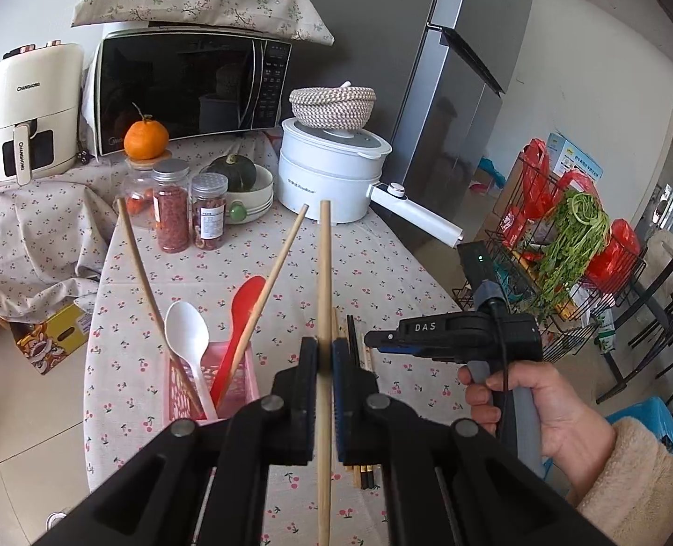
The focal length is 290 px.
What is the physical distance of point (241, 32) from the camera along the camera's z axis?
16.80 inches

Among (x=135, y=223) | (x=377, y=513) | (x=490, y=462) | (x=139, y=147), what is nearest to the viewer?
(x=490, y=462)

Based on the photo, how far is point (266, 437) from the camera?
2.63 inches

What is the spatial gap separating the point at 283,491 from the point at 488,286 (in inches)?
10.49

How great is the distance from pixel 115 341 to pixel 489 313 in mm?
409

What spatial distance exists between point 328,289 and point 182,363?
6.44 inches

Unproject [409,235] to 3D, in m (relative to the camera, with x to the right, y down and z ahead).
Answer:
(0.265, -0.137, 1.019)

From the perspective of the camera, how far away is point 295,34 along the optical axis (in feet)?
1.606

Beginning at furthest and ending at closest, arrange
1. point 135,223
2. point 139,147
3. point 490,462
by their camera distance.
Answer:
1. point 135,223
2. point 139,147
3. point 490,462

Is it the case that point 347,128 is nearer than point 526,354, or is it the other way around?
point 526,354

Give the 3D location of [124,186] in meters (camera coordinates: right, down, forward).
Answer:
(-0.387, -0.161, 0.406)

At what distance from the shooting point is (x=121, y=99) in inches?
13.55

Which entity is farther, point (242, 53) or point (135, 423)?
point (242, 53)

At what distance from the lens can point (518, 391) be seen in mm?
178

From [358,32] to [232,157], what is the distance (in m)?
0.518

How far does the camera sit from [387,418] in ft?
0.233

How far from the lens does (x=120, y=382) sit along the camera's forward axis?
0.243m

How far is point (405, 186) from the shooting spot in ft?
2.375

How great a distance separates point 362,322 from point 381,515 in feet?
0.890

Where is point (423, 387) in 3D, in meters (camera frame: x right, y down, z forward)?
(0.118, 0.153, 0.352)

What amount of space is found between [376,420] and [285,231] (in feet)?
1.640

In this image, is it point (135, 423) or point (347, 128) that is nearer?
point (135, 423)

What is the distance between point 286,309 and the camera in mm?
402
